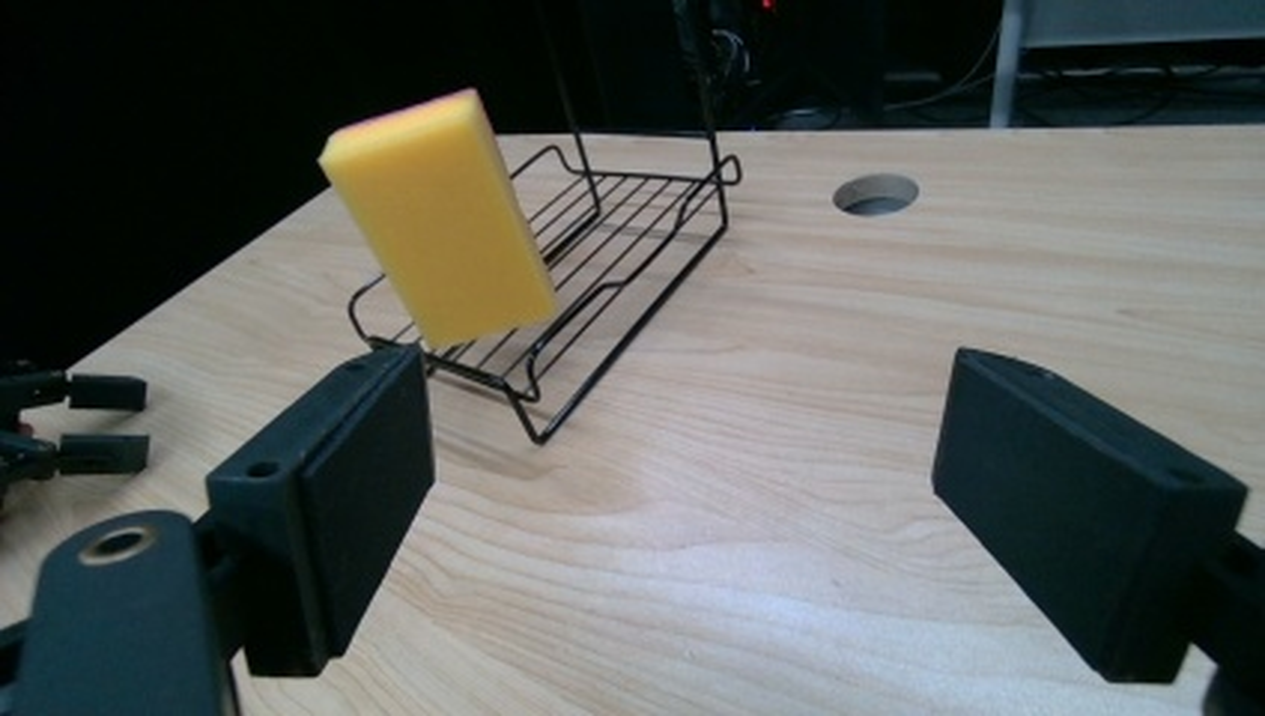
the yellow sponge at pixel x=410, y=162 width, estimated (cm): 7.0
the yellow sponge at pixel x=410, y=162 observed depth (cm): 27.1
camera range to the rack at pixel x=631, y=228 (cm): 44.8
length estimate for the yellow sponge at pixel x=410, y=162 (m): 0.108
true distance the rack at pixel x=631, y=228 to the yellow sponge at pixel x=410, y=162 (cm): 20.0
